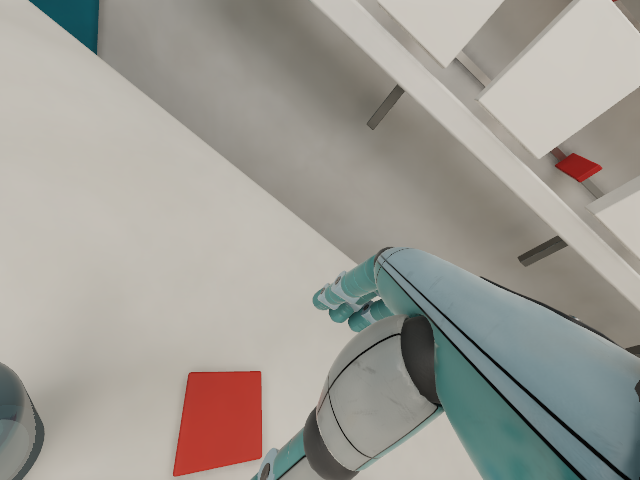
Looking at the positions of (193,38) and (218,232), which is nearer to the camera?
(218,232)

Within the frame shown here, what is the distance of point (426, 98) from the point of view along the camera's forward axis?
599 millimetres

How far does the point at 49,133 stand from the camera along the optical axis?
37.0 cm

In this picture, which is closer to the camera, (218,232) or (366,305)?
(366,305)

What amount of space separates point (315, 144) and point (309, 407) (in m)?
1.19

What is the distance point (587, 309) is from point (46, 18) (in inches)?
90.41

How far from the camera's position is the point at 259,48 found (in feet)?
3.75

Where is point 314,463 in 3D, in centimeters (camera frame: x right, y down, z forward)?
(-0.2, 8.3, 9.3)

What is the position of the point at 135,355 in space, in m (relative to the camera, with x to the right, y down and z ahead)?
(-0.202, 0.126, 0.275)

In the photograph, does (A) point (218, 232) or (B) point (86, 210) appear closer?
(B) point (86, 210)

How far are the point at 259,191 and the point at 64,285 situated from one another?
36.8 cm

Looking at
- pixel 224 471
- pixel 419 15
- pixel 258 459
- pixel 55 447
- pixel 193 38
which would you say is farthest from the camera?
pixel 193 38

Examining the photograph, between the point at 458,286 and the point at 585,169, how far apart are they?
4.061 ft

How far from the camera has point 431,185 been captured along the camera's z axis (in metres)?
1.24

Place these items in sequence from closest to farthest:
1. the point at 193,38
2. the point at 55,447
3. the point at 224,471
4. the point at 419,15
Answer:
the point at 55,447 → the point at 224,471 → the point at 419,15 → the point at 193,38

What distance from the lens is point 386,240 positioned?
1468 millimetres

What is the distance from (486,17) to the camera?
484mm

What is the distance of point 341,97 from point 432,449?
4.079ft

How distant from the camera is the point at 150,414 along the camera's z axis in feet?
0.83

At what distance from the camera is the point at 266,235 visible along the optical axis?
0.50 meters

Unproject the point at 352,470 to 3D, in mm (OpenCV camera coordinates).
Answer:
(12, 82, 89)

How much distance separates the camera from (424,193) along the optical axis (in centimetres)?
126.5

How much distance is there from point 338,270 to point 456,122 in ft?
1.50
